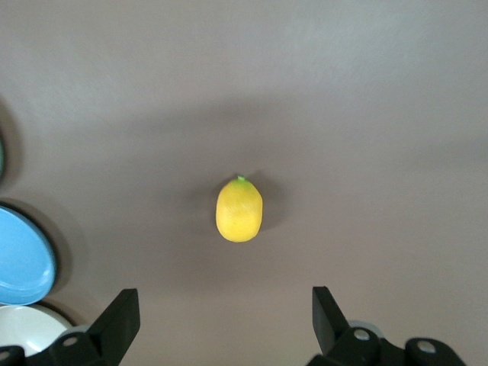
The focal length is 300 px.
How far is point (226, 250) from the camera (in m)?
0.457
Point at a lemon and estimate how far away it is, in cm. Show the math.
Pixel: (239, 201)
Endpoints: (237, 242), (241, 176)
Size in pixels = sqrt((241 - 237)**2 + (242 - 176)**2) = 66 px
Physical size ~ 8.6 cm
Distance from the camera = focal length * physical size / size in pixels = 300 * 8.6 / 66 = 39.1 cm
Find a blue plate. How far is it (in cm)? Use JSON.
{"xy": [27, 262], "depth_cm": 51.2}
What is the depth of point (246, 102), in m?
0.376
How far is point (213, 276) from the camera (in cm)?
47.8
